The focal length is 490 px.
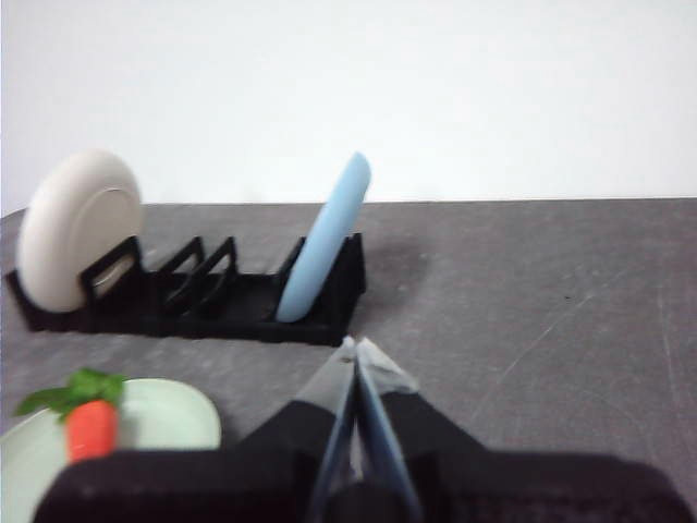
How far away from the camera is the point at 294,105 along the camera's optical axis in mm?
818

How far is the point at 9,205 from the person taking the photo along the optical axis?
102.7 cm

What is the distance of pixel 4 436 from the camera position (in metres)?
0.414

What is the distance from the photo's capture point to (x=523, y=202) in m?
0.794

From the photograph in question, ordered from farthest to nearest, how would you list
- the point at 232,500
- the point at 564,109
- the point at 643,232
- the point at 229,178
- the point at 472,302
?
1. the point at 229,178
2. the point at 564,109
3. the point at 643,232
4. the point at 472,302
5. the point at 232,500

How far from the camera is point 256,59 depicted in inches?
31.35

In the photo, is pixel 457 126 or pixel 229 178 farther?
pixel 229 178

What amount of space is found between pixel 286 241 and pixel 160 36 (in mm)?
404

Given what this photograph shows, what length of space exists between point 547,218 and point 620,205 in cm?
11.7

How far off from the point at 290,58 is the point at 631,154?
54.6 centimetres

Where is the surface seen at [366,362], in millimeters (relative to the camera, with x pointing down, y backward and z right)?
(24, -116, 2)

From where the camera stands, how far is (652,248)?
0.621 m

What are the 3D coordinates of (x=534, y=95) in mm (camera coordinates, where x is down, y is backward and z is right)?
(-246, -736, 264)

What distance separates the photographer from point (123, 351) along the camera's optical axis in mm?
545

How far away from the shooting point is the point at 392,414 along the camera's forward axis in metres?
0.092

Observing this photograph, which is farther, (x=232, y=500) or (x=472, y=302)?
(x=472, y=302)

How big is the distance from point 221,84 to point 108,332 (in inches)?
18.05

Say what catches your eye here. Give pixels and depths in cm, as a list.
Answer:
- plate (162, 421): 44.1 cm
